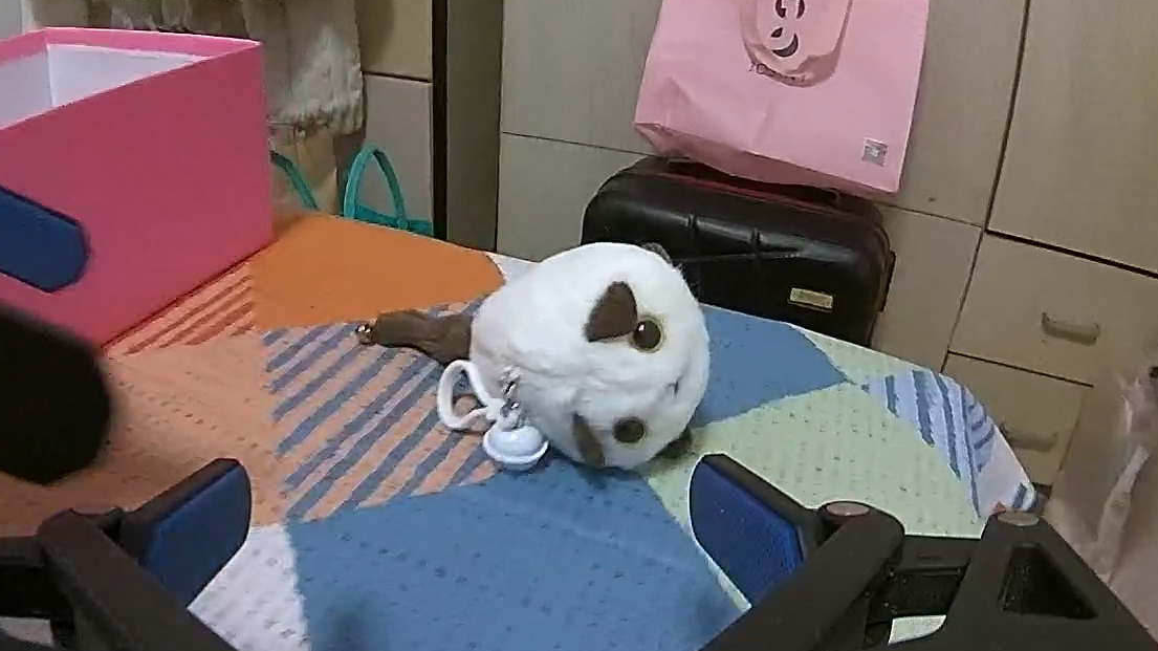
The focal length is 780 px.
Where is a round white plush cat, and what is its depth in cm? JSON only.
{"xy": [605, 355], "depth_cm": 23.1}
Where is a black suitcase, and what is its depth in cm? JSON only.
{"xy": [741, 239], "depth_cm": 80.4}
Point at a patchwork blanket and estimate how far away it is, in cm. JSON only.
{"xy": [478, 574], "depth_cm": 21.9}
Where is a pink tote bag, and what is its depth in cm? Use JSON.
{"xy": [781, 83], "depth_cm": 79.7}
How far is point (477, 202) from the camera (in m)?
1.282
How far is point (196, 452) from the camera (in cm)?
26.4
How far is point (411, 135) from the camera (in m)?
1.336
